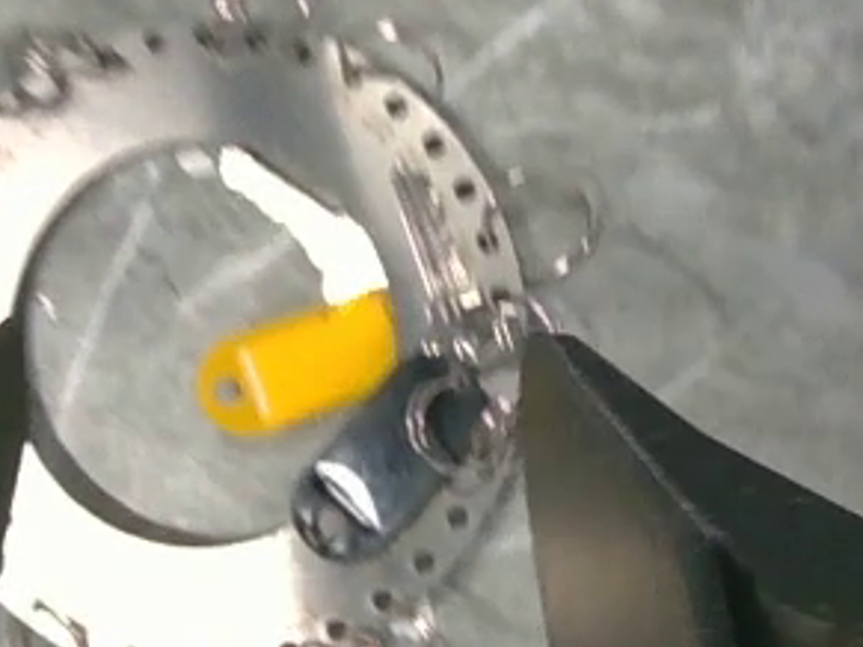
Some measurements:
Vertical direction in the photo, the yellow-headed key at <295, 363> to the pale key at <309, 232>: up.
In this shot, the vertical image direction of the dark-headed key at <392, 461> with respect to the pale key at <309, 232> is down.
